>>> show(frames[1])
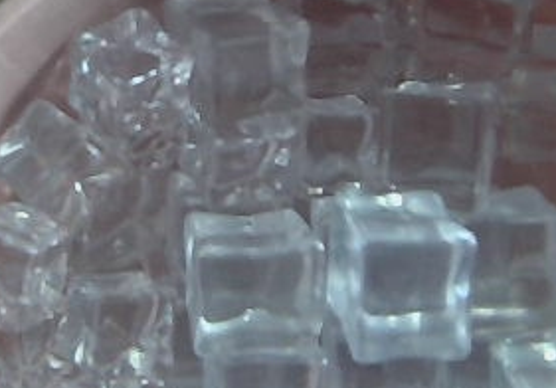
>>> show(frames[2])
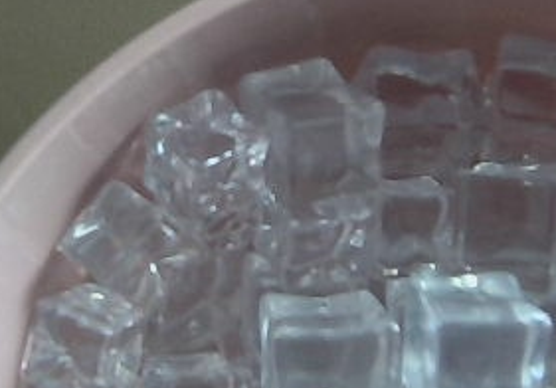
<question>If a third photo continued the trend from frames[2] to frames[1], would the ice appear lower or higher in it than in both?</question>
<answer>Higher.</answer>
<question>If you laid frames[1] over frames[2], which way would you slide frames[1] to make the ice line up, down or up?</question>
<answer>Down.</answer>
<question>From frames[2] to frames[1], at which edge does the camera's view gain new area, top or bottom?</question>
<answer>Bottom.</answer>
